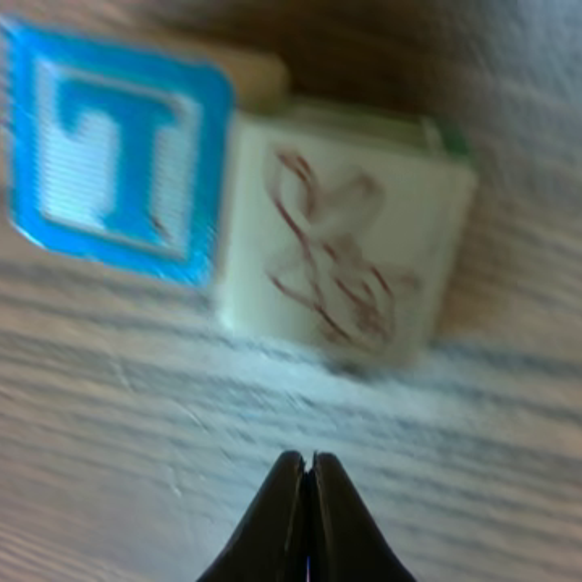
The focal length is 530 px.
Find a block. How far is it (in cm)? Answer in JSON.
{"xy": [351, 186], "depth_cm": 6.5}
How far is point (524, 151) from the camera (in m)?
0.088
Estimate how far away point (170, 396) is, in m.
0.125
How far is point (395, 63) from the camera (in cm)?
8.6
